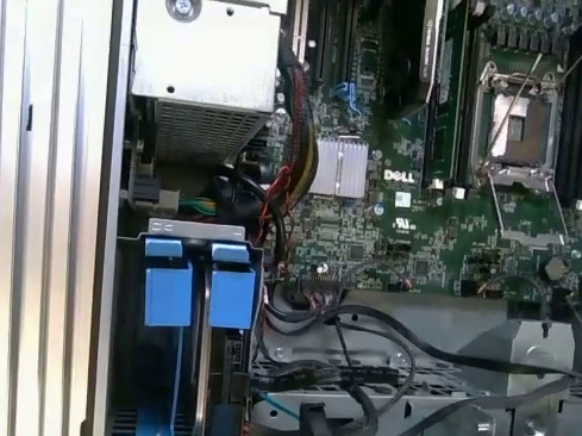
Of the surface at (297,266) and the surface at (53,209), the surface at (53,209) is lower.
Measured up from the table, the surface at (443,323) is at 0.030 m.
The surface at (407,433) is 0.123 m above the table.
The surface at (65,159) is 0.000 m above the table.
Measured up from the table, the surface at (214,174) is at 0.047 m.
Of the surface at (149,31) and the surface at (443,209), the surface at (443,209) is lower.
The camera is 0.376 m above the table.
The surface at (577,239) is 0.055 m above the table.
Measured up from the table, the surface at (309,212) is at 0.040 m.
